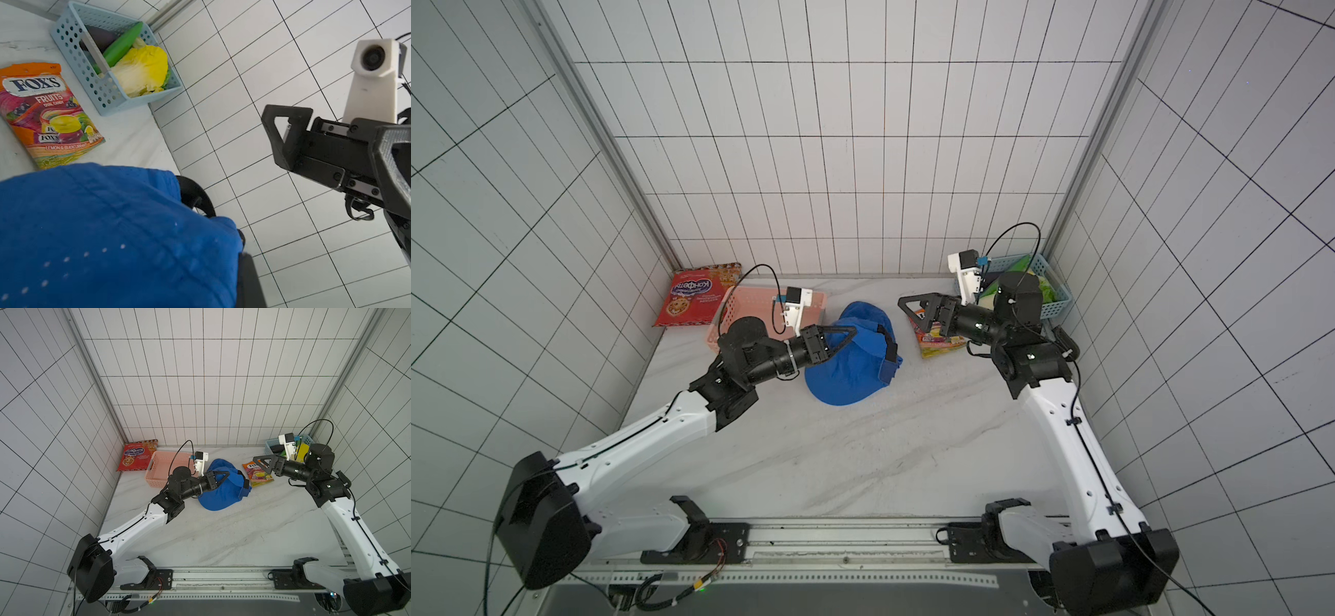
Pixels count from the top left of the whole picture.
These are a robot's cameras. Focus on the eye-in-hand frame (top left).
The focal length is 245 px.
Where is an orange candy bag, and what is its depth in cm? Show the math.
Position in the image: (43, 109)
Opposite edges: (9, 125), (65, 83)
Apparent size = √((65 - 9)² + (125 - 83)²) = 70 px
True size ≈ 11.6 cm
Distance from the camera = focal length × true size / apparent size = 245 × 11.6 / 70 = 40.6 cm
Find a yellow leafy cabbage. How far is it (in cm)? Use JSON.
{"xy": [142, 68], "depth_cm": 57.7}
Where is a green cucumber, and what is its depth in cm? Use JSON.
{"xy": [123, 43], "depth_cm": 60.7}
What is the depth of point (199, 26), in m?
0.720
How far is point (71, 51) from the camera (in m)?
0.486
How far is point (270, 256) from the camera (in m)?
0.687
